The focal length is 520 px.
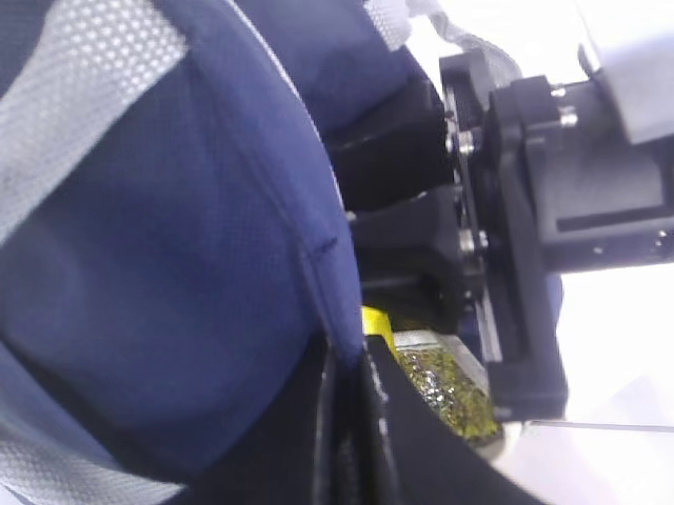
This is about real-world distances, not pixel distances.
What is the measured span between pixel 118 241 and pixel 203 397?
0.041m

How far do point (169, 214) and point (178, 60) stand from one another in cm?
3.1

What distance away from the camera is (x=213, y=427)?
124mm

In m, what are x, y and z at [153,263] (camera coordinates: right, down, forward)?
(-0.039, 0.006, 0.110)

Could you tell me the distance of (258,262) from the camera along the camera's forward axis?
110mm

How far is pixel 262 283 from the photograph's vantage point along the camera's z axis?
0.112m

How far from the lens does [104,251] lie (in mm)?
108

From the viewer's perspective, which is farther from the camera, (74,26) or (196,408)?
(196,408)

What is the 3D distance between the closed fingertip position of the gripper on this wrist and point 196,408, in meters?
0.036

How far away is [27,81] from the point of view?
0.086 meters

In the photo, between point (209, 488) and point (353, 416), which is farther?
point (353, 416)

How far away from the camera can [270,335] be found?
117 millimetres

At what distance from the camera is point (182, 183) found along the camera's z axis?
10.2cm

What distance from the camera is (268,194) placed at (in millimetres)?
102

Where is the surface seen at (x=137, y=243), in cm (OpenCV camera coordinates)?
(-4.2, 0.2, 10.9)

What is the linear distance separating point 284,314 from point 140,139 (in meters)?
0.047

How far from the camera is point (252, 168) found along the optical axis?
0.100 meters

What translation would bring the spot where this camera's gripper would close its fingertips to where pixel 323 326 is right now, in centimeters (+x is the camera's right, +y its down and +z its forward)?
(-0.6, -1.5, -0.6)

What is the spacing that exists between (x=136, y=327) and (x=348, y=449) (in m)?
0.052

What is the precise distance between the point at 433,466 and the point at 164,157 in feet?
0.235

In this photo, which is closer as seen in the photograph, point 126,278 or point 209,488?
point 209,488

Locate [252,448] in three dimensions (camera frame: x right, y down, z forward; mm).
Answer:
(-13, 32, 79)
